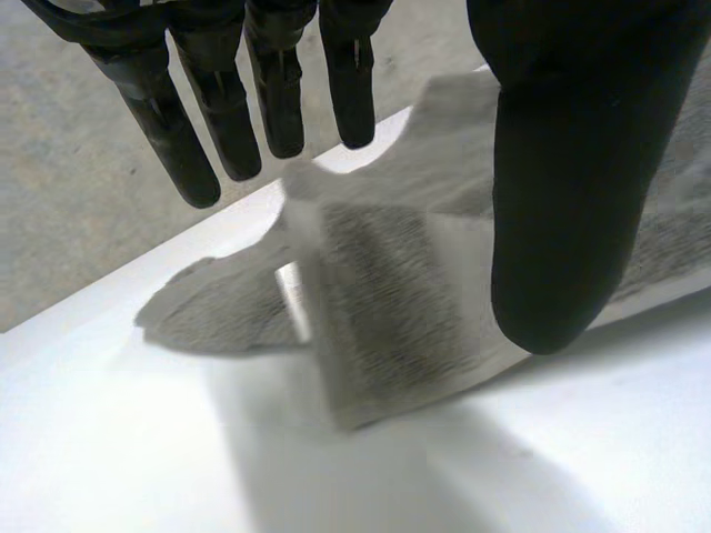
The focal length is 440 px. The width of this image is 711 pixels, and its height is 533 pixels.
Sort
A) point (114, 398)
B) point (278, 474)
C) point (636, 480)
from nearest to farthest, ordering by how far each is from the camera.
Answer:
point (636, 480) → point (278, 474) → point (114, 398)

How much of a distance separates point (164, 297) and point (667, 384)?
39.3cm

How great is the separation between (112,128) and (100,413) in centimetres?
40.5

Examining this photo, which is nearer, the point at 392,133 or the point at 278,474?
the point at 278,474

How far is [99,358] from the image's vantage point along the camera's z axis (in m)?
0.356

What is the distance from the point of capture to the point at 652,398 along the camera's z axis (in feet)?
0.490

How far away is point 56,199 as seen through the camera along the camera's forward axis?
53.7 centimetres

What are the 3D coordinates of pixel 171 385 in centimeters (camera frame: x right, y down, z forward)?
(-11.7, 7.4, 27.6)

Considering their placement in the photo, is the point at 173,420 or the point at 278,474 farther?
the point at 173,420

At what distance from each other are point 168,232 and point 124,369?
325 millimetres

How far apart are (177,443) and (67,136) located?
472 millimetres

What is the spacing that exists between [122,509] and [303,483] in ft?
0.313

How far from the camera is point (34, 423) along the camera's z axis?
0.307m

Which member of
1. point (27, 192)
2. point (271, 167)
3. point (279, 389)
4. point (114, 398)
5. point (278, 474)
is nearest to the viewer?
point (278, 474)

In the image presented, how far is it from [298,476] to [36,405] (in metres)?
0.271

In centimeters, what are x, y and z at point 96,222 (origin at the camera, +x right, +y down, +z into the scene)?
(-33.9, -6.2, 56.4)

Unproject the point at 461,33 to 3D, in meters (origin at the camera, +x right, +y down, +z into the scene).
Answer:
(0.180, -0.407, 0.744)

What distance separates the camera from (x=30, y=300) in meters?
0.551

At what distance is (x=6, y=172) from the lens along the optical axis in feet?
1.669

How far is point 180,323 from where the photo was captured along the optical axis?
0.347m

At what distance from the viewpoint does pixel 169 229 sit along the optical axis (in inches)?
23.88

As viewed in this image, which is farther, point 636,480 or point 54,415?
point 54,415

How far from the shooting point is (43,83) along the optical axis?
0.504m
